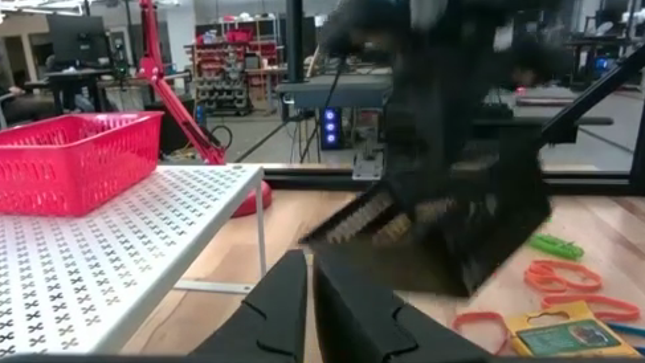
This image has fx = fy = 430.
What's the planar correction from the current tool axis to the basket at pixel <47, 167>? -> left 17.1cm / down 3.4cm
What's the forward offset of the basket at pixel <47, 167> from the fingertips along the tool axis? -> about 19.6cm
